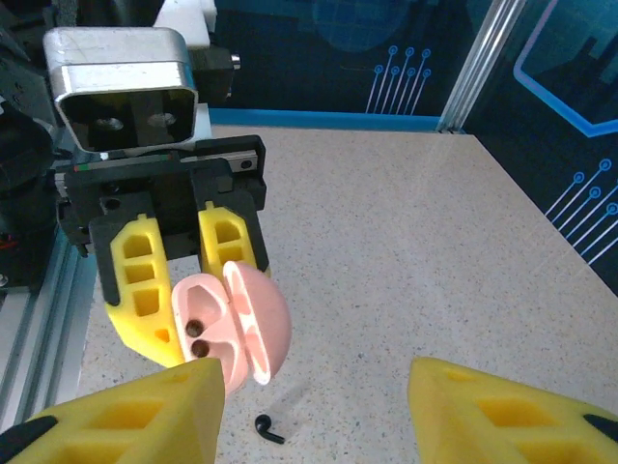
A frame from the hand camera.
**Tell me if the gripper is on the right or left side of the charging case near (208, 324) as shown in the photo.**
right

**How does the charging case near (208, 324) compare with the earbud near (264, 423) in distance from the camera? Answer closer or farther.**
closer

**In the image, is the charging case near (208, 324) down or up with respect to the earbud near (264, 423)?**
up

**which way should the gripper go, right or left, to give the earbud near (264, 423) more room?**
right

